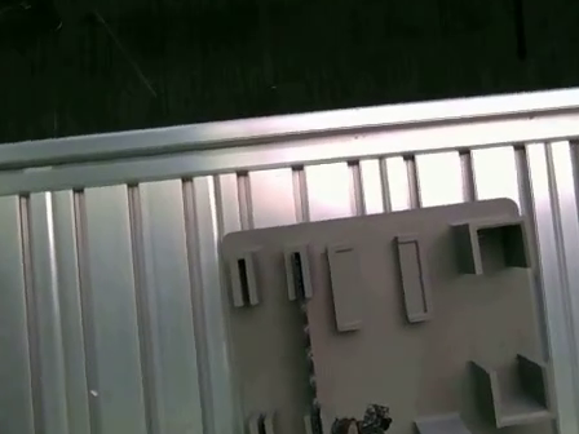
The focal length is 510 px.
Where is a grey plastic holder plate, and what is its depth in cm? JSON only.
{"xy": [405, 308], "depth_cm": 34.7}
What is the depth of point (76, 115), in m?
1.208
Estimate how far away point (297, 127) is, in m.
0.366
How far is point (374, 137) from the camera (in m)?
0.366
